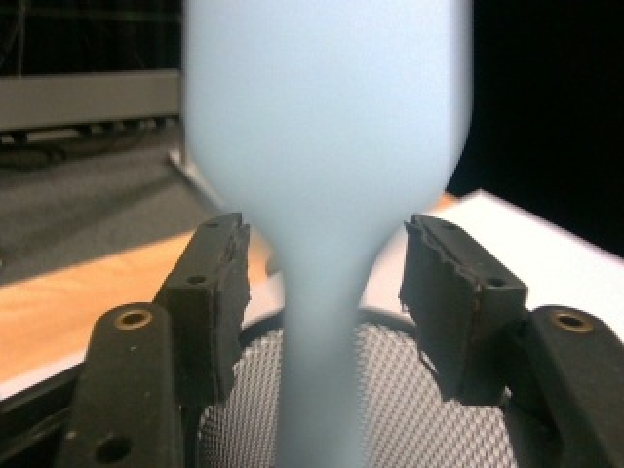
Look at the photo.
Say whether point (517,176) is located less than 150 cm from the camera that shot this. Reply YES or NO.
YES.
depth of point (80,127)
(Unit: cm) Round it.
184 cm.
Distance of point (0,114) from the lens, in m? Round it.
1.22 m.
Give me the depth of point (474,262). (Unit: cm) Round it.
9 cm.
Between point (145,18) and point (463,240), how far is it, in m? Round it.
1.81 m.
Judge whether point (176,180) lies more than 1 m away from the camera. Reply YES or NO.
YES.
